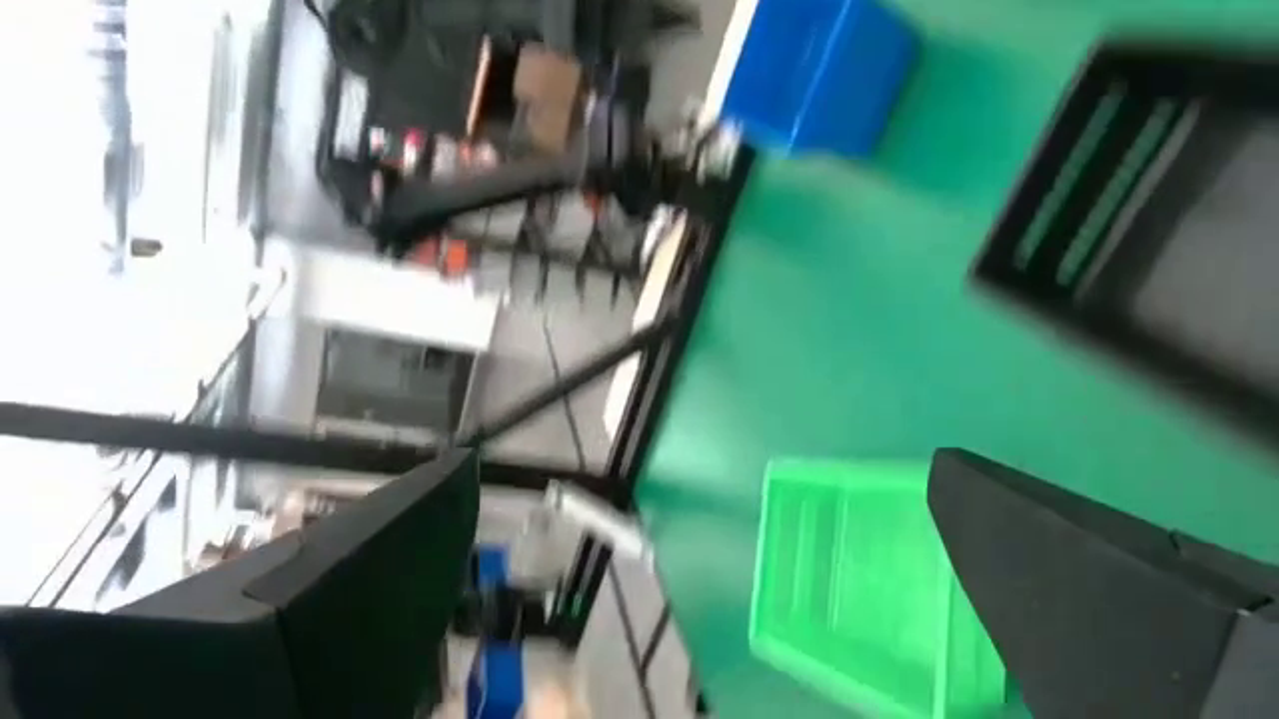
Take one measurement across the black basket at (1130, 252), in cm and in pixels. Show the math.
Physical size ≈ 12.3 cm
Opposite edges: (1127, 42), (1127, 364)
Size in pixels = 364 - 42 = 322 px
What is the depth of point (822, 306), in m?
0.492
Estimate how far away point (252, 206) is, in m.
4.396
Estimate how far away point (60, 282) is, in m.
3.506
